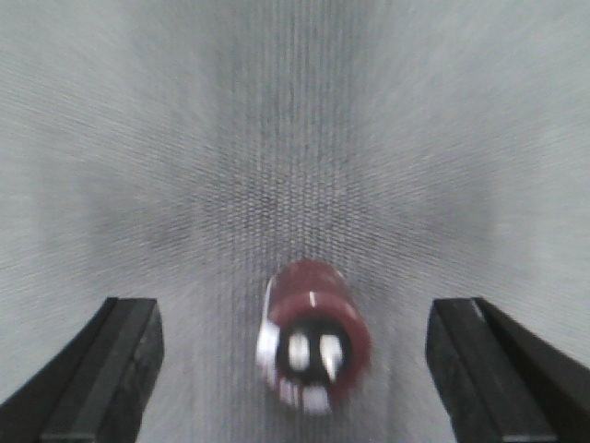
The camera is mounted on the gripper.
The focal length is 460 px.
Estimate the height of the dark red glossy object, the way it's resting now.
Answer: about 0.045 metres
